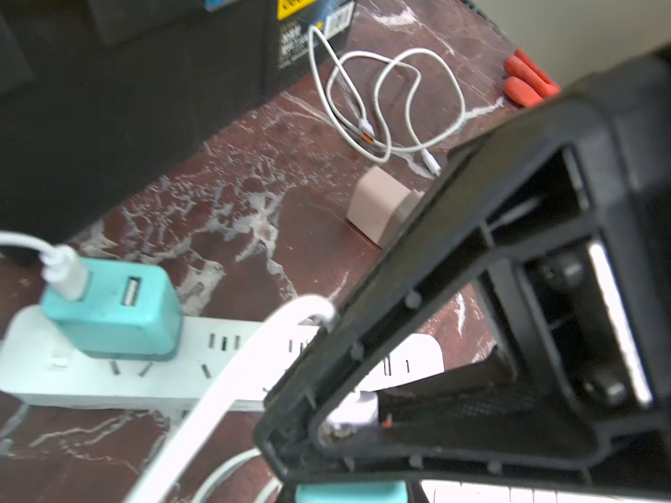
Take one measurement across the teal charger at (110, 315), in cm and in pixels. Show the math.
Real size: about 4.3 cm
Edges: (107, 358), (116, 260)
Size in the image = sqrt((116 - 107)^2 + (358 - 260)^2) = 98 px
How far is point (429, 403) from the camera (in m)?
0.086
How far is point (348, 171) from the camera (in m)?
0.296
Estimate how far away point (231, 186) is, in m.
0.259
